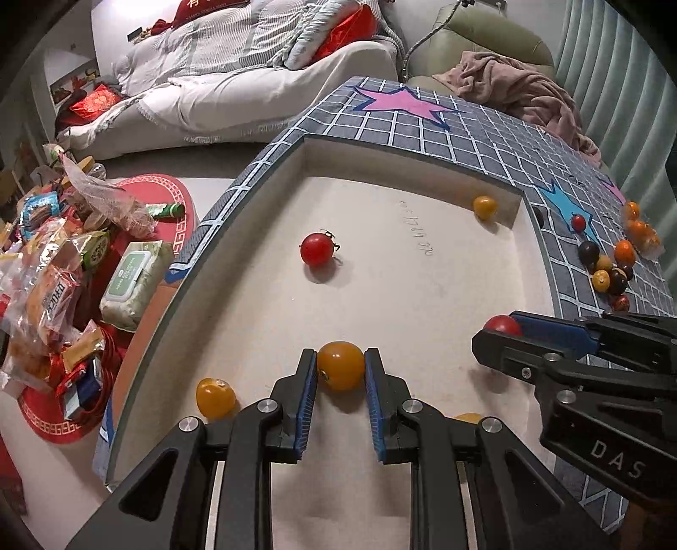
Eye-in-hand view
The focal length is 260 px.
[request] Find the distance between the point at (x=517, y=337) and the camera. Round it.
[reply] Close to 10 centimeters.
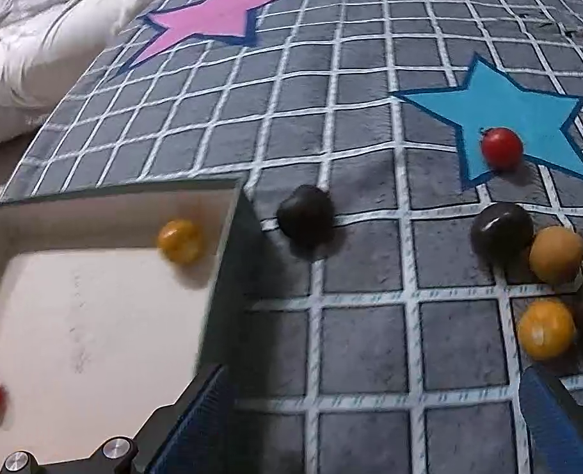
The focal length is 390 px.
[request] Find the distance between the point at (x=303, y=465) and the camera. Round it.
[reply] Close to 13 centimeters.
